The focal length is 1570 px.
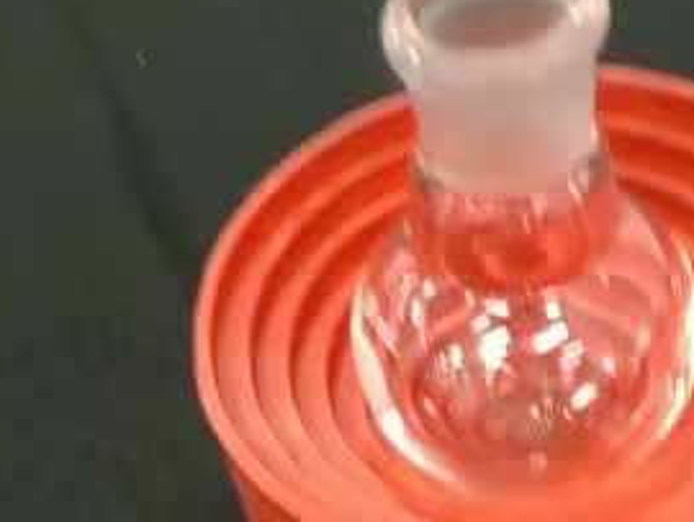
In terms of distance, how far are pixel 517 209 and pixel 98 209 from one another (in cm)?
14.0

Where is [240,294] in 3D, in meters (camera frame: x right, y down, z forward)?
(-0.016, 0.005, 0.234)

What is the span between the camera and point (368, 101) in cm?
32.9

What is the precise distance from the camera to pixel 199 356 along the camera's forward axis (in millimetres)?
222

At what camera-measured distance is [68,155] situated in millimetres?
333

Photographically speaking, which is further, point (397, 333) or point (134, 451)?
point (134, 451)

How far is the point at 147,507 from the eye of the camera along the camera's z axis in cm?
26.7

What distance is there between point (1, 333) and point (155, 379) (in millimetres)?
36

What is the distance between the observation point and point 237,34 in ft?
1.152

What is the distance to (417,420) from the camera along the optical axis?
22.0cm

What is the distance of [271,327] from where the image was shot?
0.770 feet

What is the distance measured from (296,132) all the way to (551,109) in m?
0.142

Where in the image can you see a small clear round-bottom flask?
(520, 286)

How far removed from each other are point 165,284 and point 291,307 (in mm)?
71

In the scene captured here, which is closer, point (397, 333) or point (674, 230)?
point (397, 333)

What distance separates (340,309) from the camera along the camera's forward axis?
24.2 centimetres

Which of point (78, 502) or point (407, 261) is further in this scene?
point (78, 502)

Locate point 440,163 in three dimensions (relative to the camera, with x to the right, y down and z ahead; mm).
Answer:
(11, -12, 197)
